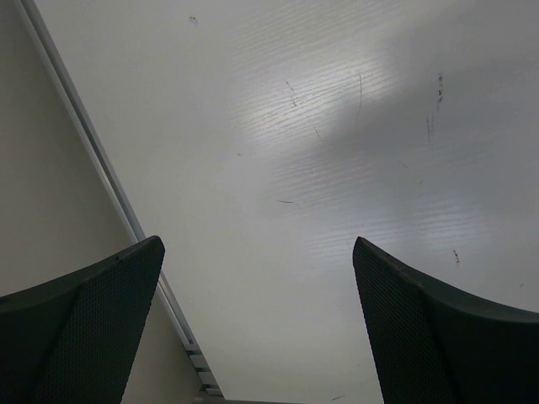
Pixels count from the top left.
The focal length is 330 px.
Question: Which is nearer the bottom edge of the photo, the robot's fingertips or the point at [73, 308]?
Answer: The point at [73, 308]

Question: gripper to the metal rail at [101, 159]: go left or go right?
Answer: Left

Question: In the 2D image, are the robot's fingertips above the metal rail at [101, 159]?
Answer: No

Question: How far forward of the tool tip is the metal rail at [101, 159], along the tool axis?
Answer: 18.5 centimetres

